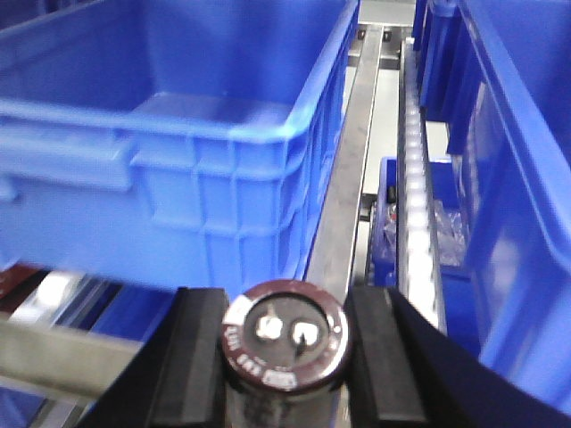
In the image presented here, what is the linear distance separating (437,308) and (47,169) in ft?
1.056

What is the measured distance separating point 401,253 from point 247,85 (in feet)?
1.273

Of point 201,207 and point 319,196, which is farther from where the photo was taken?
point 319,196

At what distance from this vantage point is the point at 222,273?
0.348 m

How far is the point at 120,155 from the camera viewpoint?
28.1 centimetres

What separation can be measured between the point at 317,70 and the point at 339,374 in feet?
0.968

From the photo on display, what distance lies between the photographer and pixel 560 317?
0.724 feet

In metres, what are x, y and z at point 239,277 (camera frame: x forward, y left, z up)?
(0.344, 0.035, -0.061)

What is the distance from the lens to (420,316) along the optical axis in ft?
0.318

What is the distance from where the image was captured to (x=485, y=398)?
0.070 meters

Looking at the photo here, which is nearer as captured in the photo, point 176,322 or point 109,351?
point 176,322

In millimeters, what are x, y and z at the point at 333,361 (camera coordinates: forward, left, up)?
(88, -10, -32)

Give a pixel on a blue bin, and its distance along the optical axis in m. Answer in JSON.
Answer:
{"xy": [178, 169], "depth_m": 0.294}

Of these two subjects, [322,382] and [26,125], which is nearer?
[322,382]

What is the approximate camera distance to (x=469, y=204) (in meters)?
0.445

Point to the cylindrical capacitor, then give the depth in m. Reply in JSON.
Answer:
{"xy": [284, 337], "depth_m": 0.093}

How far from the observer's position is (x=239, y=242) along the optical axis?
0.324m

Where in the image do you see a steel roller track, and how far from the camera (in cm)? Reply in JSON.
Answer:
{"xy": [412, 205], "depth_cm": 51.5}

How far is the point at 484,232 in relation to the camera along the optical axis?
14.31 inches

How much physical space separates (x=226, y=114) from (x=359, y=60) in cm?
35.8
